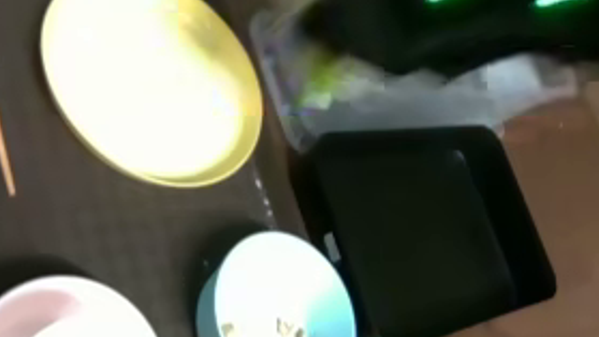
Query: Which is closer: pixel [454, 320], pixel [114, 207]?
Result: pixel [114, 207]
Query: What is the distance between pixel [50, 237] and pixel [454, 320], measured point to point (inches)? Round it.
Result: approximately 15 inches
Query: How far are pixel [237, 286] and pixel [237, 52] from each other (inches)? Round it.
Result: approximately 8 inches
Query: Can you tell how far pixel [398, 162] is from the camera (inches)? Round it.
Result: approximately 27 inches
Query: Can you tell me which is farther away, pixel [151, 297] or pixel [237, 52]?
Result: pixel [237, 52]
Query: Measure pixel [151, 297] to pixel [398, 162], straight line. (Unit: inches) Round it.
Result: approximately 12 inches
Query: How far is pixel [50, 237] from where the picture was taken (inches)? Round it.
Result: approximately 17 inches
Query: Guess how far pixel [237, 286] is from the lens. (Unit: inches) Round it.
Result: approximately 19 inches
